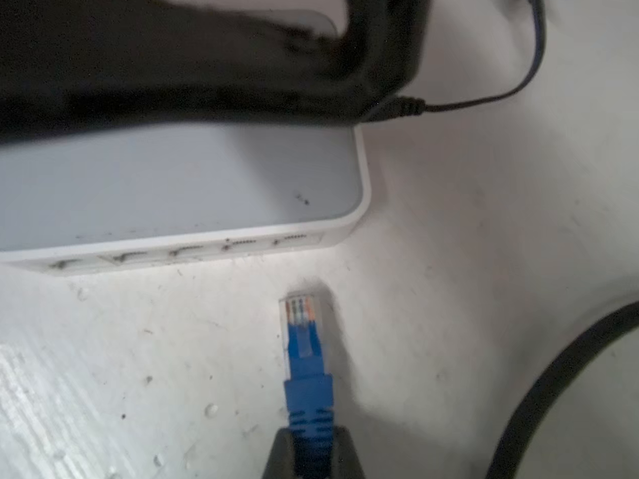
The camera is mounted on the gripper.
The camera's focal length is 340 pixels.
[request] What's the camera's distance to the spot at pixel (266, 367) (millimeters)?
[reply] 101 millimeters.
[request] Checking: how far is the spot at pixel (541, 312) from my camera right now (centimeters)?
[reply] 11.8 centimeters.
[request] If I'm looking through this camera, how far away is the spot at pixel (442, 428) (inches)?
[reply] 4.1 inches.
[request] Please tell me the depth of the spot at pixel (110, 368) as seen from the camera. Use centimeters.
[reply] 9.5 centimeters.
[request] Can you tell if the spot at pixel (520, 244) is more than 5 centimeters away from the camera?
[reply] Yes.
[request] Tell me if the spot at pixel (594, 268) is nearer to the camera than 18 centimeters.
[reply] Yes.
